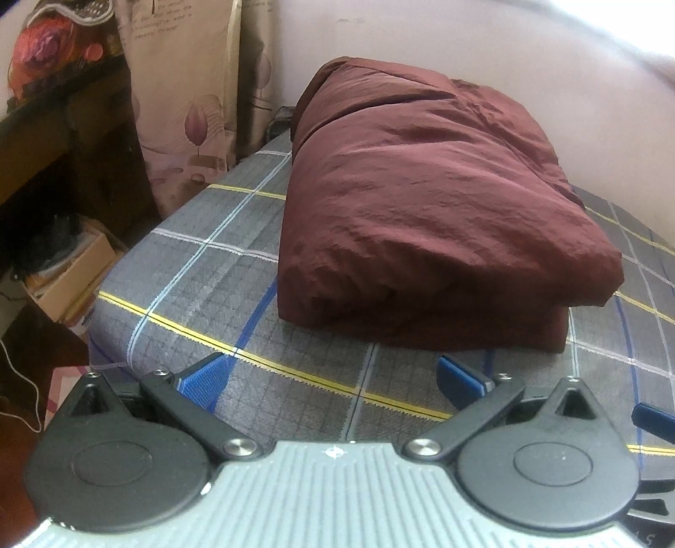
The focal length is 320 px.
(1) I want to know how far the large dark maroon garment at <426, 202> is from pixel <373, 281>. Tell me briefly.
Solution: Approximately 4.8 cm.
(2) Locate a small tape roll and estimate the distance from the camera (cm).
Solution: I can't answer that: there isn't a small tape roll in the photo.
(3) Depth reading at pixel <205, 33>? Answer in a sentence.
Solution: The depth is 39.3 cm.
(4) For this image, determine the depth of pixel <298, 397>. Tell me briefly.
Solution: 18.5 cm from the camera.
